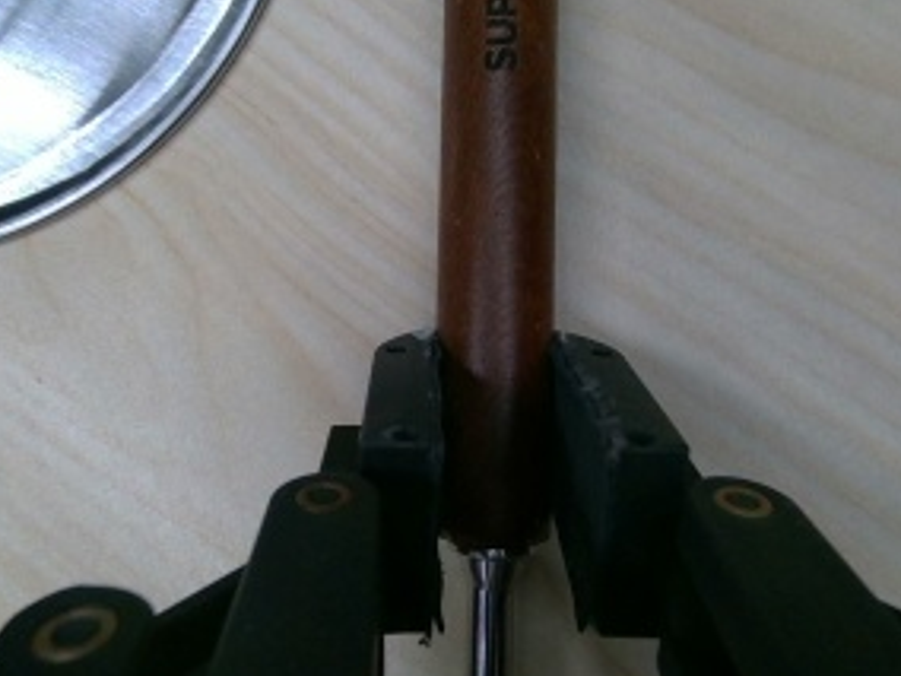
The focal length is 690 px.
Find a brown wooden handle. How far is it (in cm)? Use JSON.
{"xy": [496, 179], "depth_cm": 8.8}
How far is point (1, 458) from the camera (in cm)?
12.0
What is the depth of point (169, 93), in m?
0.123
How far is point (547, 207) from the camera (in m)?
0.089
